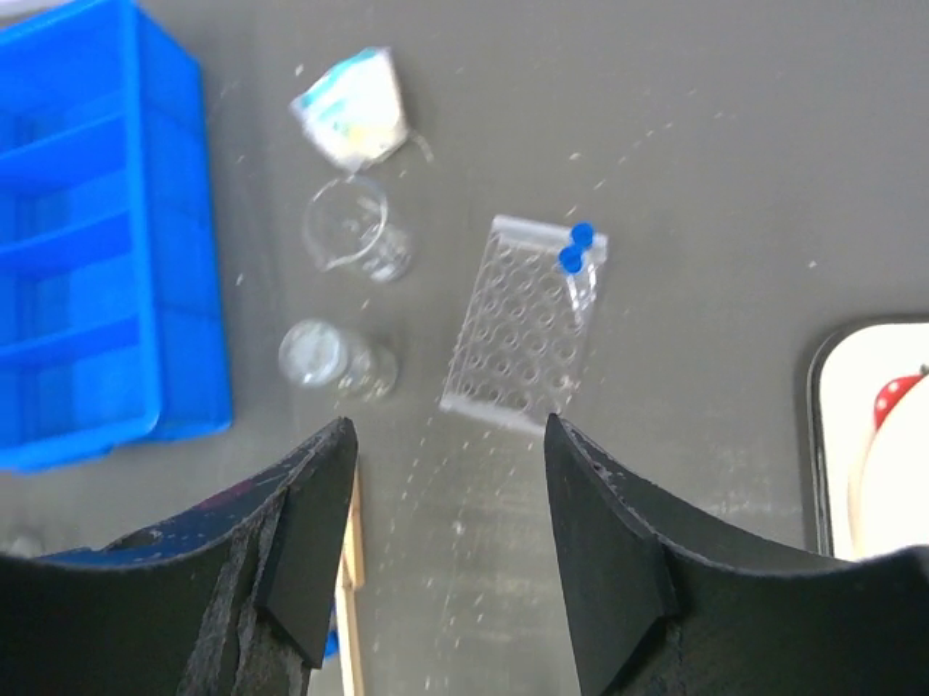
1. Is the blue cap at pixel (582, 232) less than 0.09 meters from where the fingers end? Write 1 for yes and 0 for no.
0
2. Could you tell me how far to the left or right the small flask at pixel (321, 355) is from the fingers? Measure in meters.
left 0.079
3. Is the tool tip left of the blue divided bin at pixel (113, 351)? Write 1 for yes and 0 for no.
0
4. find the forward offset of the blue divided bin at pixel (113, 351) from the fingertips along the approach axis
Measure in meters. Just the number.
0.223
